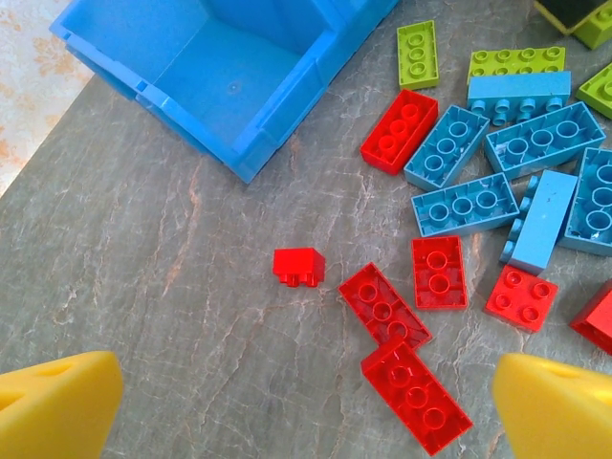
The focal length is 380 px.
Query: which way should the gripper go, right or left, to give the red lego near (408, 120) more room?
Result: left
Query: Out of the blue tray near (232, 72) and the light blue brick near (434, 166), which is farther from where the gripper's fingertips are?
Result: blue tray
